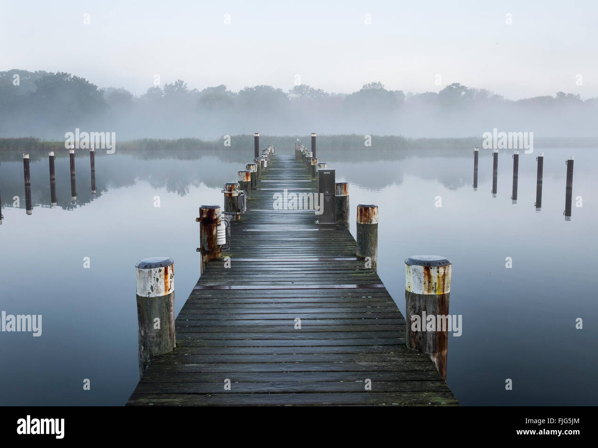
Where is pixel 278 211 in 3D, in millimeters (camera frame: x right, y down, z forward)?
(-569, -343, 15499)

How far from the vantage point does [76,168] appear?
4976 cm

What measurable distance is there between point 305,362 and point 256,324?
1.19 m

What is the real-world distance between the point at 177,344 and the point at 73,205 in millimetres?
23304

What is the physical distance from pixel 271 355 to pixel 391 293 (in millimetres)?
6994

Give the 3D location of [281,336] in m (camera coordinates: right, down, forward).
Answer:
(-0.19, 1.18, 5.90)

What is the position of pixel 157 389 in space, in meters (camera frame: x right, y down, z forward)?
(-1.16, 1.36, 4.60)

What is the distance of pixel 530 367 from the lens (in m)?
8.16

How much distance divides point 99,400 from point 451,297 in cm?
729

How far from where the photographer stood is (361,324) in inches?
245

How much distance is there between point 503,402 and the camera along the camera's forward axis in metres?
7.14

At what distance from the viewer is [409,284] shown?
5.37 metres

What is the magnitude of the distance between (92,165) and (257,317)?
32.7 metres

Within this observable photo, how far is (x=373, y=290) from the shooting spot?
25.0 ft

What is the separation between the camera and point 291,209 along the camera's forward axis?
16.0 meters

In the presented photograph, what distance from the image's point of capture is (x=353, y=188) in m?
31.6

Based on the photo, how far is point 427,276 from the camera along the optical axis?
522cm

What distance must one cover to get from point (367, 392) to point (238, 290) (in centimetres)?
343

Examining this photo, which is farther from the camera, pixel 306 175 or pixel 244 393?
pixel 306 175

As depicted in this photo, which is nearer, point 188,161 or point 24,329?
point 24,329
